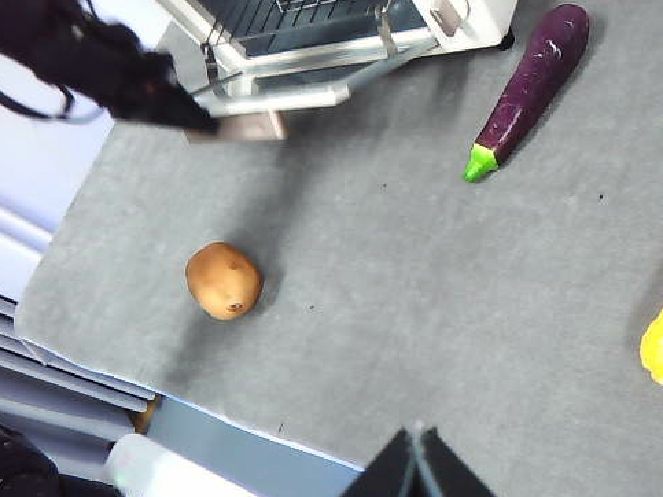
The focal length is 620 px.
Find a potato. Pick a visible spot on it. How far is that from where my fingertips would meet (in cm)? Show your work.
Where the fingertips would meet: pixel (420, 442), depth ≈ 13.4 cm
Potato: pixel (225, 283), depth ≈ 58.2 cm
Ahead = object depth - fingertip depth = 58.2 - 13.4 = 44.8 cm
Right of the fingertips ≈ -18.3 cm
Down from the fingertips ≈ -6.3 cm
Total distance = sqrt(ahead^2 + right^2 + down^2) = sqrt(44.8^2 + (-18.3)^2 + (-6.3)^2) = 48.8 cm
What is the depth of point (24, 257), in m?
1.46
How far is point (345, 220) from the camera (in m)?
0.61
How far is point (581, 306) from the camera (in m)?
0.45
